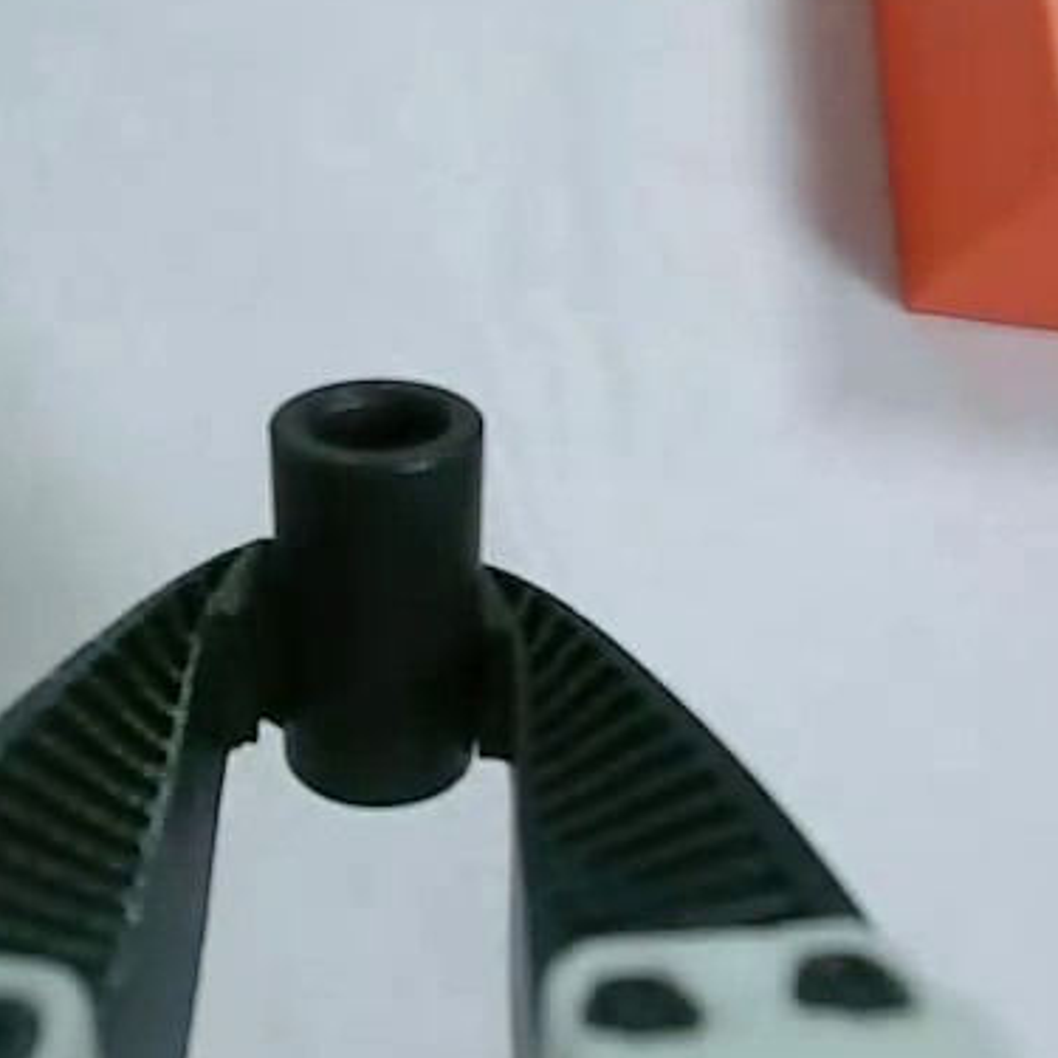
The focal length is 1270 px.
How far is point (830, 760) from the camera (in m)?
0.212
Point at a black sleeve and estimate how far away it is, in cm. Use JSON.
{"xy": [379, 529], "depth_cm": 11.9}
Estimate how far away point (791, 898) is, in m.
0.087
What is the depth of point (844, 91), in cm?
26.5
